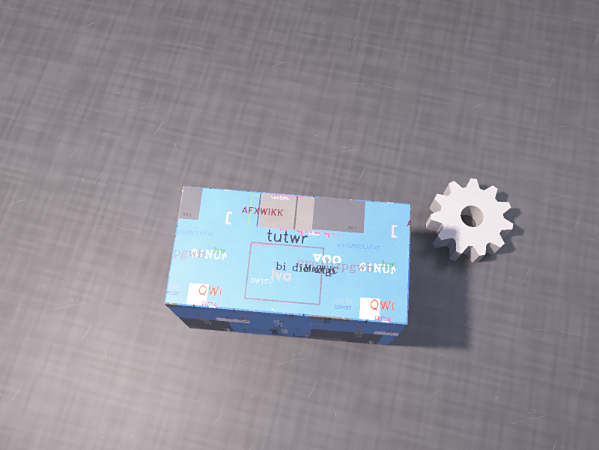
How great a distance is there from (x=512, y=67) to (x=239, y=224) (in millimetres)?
256

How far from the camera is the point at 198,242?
0.34 meters

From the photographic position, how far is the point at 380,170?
1.439ft

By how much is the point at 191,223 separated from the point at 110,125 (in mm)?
150

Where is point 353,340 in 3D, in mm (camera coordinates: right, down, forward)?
(34, 73, 394)

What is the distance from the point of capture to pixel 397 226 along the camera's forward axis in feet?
1.12

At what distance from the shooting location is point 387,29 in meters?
0.48

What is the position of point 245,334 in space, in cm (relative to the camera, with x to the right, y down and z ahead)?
(-3.5, 7.0, 40.2)

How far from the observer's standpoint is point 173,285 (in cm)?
33.2

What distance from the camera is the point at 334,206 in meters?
0.35

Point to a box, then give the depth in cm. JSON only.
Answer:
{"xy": [291, 265], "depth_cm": 33.5}

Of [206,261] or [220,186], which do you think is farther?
[220,186]

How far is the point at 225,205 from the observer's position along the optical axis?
1.138 ft

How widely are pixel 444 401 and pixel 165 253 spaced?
204mm

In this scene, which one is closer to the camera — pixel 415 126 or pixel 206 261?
pixel 206 261

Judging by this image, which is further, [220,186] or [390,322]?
[220,186]

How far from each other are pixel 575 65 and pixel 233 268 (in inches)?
12.17

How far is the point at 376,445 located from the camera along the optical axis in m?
0.38
